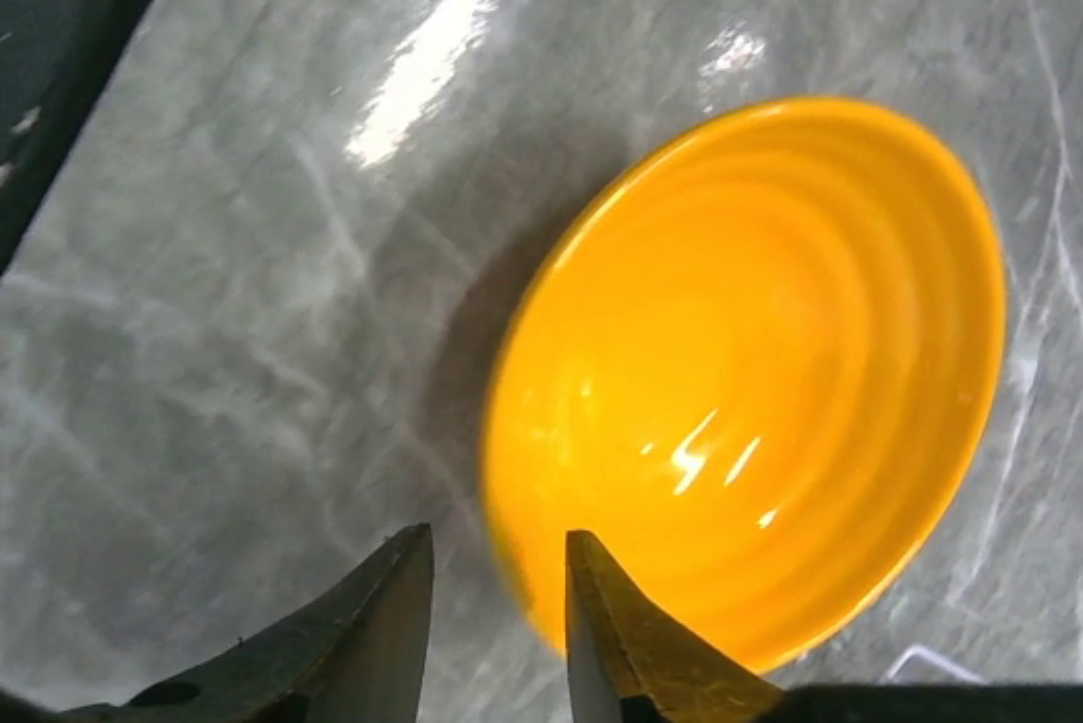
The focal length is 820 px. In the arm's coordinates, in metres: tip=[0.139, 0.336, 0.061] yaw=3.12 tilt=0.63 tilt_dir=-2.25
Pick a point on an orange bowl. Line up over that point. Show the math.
Orange bowl: pixel (748, 367)
Where the gripper would land: (484, 534)
Gap right in the image ≈ 0.079 m
Gap up in the image ≈ 0.016 m
Image right, in the arm's axes = (cos(yaw), sin(yaw)) = (cos(3.12), sin(3.12)) = (-1.000, 0.022)
Image up, in the arm's axes = (-sin(yaw), cos(yaw)) = (-0.022, -1.000)
Move = gap right × image right + gap up × image up = 0.079 × (-1.000, 0.022) + 0.016 × (-0.022, -1.000) = (-0.079, -0.014) m
Goal = tip + move = (0.139, 0.336) + (-0.079, -0.014) = (0.060, 0.322) m
Distance to move = √((-0.079)² + (-0.014)²) = 0.080 m
Already lined up (within 0.02 m)? 0.080 ≥ 0.02, so no
